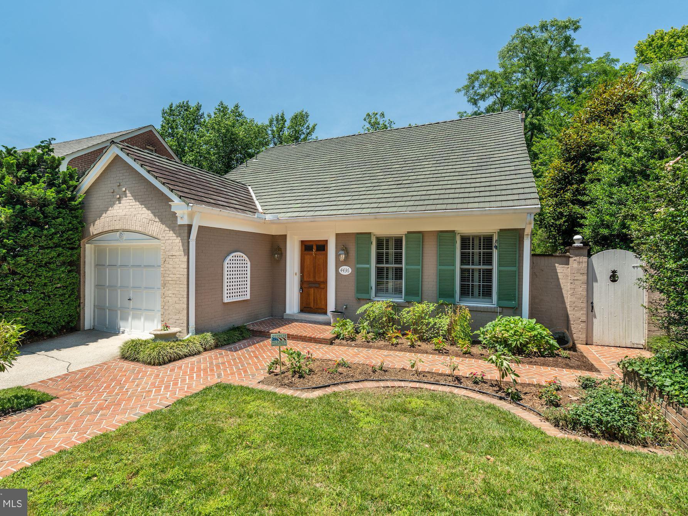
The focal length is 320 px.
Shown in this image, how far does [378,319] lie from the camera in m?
9.15

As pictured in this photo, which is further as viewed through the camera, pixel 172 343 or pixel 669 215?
pixel 172 343

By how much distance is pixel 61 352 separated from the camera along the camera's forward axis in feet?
23.7

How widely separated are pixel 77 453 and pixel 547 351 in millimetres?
8252

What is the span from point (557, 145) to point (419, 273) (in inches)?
447

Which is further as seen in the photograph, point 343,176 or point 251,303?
point 343,176

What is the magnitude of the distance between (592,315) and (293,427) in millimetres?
8244

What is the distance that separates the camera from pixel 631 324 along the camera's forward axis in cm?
829

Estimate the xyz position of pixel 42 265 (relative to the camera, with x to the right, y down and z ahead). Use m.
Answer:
(-7.93, 0.19, 8.10)

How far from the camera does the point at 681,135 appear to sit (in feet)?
21.8

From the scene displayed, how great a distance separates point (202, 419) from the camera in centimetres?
429

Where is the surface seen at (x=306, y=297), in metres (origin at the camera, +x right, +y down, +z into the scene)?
(-1.28, 1.31, 10.70)

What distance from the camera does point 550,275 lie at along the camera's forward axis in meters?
8.67

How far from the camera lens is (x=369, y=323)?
927 cm

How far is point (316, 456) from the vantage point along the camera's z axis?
352 centimetres

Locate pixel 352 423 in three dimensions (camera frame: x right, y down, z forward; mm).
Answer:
(102, 2177, 4237)

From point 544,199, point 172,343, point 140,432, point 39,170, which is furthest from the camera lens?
point 544,199

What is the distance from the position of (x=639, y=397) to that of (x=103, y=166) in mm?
12072

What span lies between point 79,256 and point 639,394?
1271cm

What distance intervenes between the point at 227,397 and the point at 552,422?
15.1 ft

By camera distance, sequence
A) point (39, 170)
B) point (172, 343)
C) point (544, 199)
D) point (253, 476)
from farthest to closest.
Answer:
point (544, 199), point (39, 170), point (172, 343), point (253, 476)

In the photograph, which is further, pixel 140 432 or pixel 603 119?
pixel 603 119

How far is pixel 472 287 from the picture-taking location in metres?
8.86
